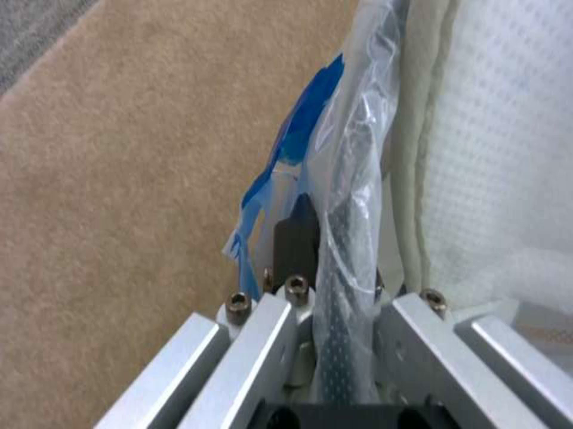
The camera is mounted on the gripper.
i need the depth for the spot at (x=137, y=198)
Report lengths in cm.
~36.3cm
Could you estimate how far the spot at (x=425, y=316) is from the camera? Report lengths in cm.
~8.3cm
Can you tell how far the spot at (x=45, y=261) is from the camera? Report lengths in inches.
~12.3in
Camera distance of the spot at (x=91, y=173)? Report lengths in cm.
~35.0cm
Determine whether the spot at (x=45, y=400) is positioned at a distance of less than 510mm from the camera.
yes
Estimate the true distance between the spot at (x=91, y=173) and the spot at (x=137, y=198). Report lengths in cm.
~5.6cm
